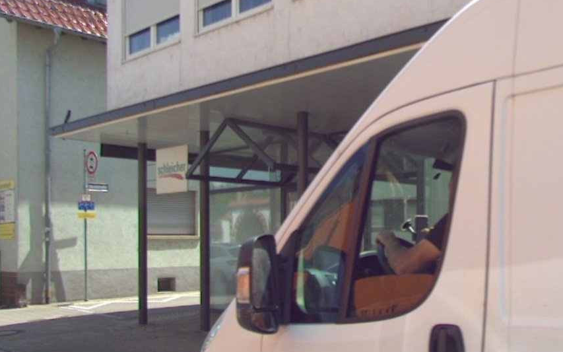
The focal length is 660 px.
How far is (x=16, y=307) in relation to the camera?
16.2 metres

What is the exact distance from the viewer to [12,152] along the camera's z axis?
17.0m

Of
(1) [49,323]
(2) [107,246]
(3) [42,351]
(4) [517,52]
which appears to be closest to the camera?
(4) [517,52]

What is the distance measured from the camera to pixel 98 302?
58.1ft

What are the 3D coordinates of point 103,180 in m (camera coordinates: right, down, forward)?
(-4.57, 0.18, 18.18)

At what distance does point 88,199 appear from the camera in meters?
17.6

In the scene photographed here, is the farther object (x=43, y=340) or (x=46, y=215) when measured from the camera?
(x=46, y=215)

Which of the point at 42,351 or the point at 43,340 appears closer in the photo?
the point at 42,351

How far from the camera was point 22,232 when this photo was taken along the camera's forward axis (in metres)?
16.7

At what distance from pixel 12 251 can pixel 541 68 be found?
16567 millimetres

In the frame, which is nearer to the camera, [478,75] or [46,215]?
[478,75]

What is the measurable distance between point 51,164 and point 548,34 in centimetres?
1669

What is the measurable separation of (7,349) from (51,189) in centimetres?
689

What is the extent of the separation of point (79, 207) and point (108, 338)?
6551 millimetres

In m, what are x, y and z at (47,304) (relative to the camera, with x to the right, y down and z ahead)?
(-5.64, 3.09, 16.78)

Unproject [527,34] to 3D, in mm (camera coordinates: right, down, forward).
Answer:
(773, -430, 2021)

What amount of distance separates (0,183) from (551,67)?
17.3m

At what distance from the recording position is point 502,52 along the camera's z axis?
209 centimetres

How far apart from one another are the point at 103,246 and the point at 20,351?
292 inches

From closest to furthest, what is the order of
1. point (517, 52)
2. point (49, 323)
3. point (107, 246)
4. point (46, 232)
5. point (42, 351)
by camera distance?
point (517, 52) < point (42, 351) < point (49, 323) < point (46, 232) < point (107, 246)

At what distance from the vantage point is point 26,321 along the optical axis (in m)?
14.5

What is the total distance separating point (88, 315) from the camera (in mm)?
14994

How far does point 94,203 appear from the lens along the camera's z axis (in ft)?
59.0
